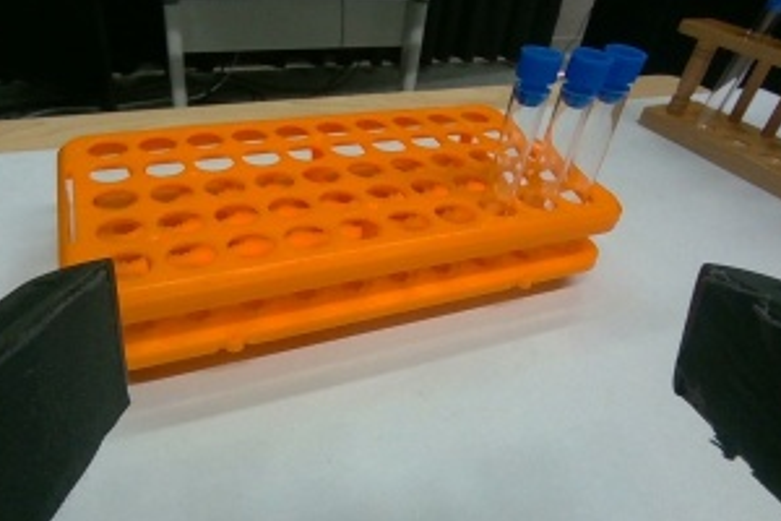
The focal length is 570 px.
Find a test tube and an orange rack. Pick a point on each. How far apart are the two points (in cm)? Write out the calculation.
Test tube: pixel (540, 58), depth ≈ 21.1 cm
Orange rack: pixel (282, 227), depth ≈ 22.7 cm
Gap in the image plane ≈ 11.6 cm
Depth gap = 22.7 - 21.1 = 1.6 cm
Straight-line distance = √(gap in the image plane² + depth gap²) = √(11.6² + 1.6²) = 11.7 cm
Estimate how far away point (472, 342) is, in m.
0.25
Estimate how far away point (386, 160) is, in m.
0.28
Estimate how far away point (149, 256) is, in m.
0.21
